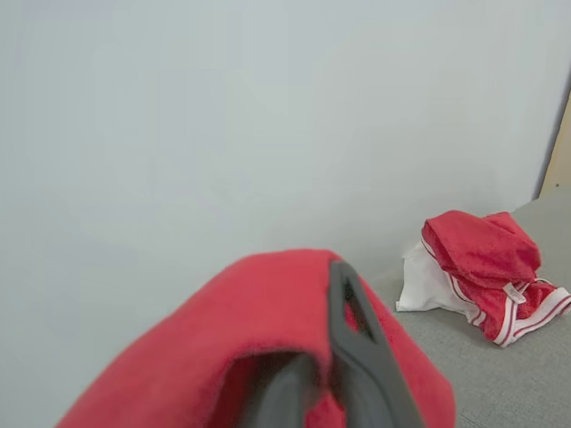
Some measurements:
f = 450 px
which one closer to camera, point (369, 49) or point (539, 22)? -> point (369, 49)
What depth does the camera see point (346, 148) at? Use centimeters. -> 85.7
Identify the one closer to the camera: point (312, 330) or point (241, 71). -> point (312, 330)
How far away from the viewer does point (125, 75) sit? Use centimeters. -> 55.2
Can you tell how far point (429, 36) is from the camera? Use centimeters. -> 91.0
Measure point (346, 148) to point (241, 71), straight line. Use centimeters. -> 28.3
